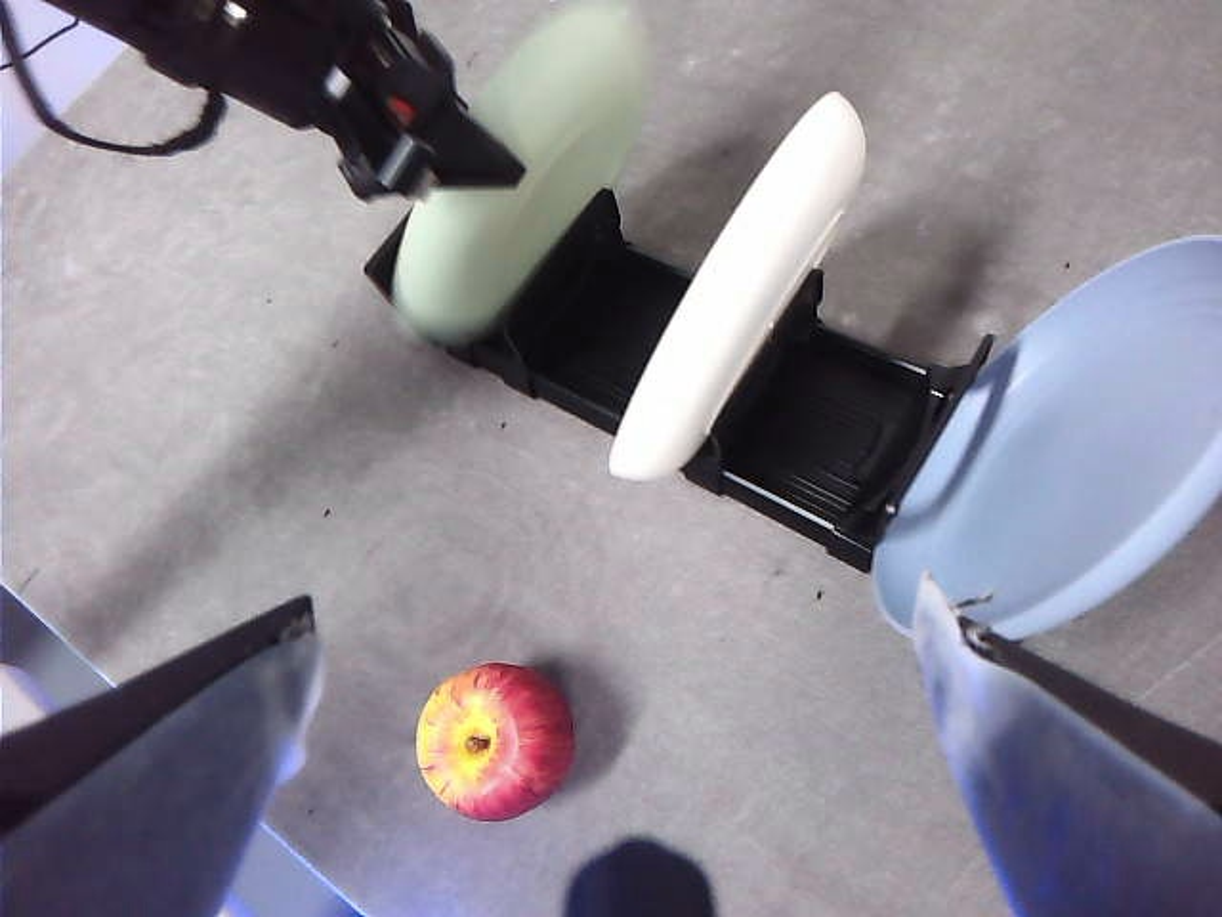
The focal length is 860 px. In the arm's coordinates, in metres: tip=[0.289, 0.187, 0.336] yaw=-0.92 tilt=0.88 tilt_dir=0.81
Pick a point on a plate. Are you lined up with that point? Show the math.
Plate: at (529, 157)
Spot straight below the gripper: (744, 822)
Error right in the image ≈ -0.075 m
Error up in the image ≈ 0.276 m
Image right, in the arm's axes = (cos(yaw), sin(yaw)) = (cos(-0.92), sin(-0.92)) = (0.606, -0.796)
Image up, in the arm's axes = (-sin(yaw), cos(yaw)) = (0.796, 0.606)
Move = error right × image right + error up × image up = -0.075 × (0.606, -0.796) + 0.276 × (0.796, 0.606) = (0.174, 0.227) m
New position = tip + move = (0.289, 0.187) + (0.174, 0.227) = (0.463, 0.414) m
Length of the move = √(0.174² + 0.227²) = 0.286 m
Lined up (within 0.02 m)? 0.286 ≥ 0.02, so no
